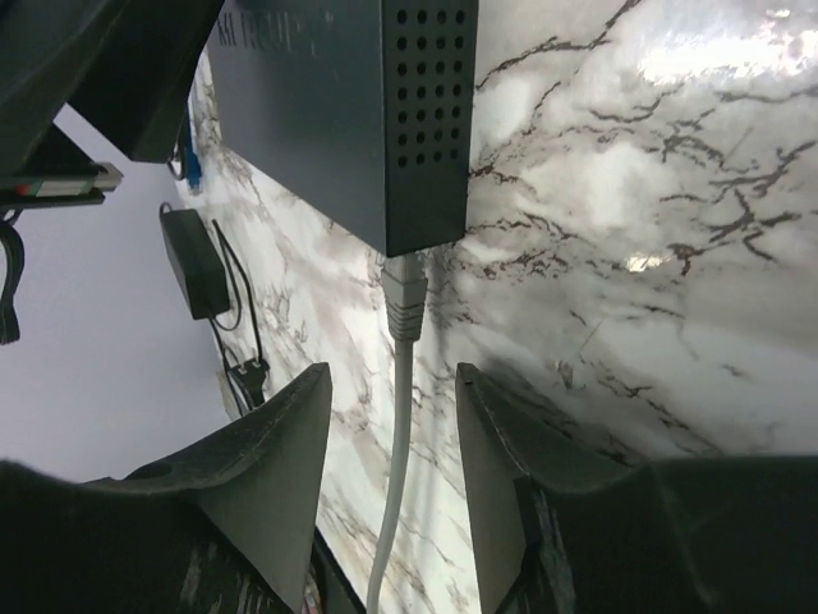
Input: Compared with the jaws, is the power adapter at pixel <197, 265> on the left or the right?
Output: left
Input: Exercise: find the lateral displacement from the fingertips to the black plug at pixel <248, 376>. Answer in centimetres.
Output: left by 12.6 cm
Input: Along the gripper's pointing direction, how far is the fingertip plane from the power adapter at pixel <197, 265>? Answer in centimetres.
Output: 25.0 cm
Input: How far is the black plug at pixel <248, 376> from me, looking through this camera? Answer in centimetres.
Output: 40.7 cm
